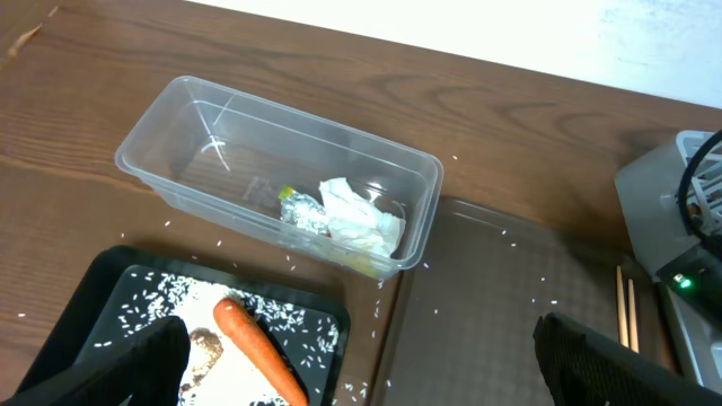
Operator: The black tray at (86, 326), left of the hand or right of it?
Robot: Left
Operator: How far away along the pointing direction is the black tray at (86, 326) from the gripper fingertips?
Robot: Roughly 0.204 meters
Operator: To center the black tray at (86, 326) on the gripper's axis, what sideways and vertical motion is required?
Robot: Left: 0.282 meters / down: 0.203 meters
